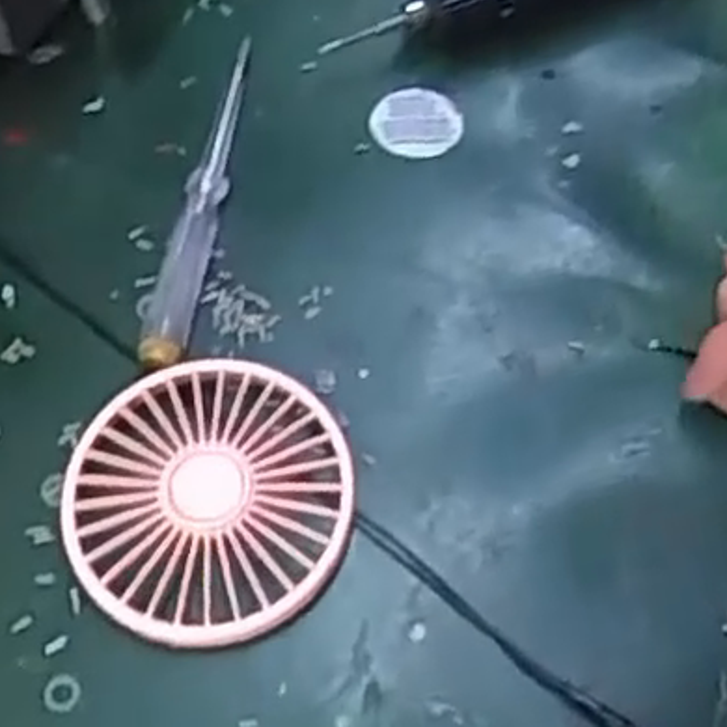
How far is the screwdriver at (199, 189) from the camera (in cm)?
44.7
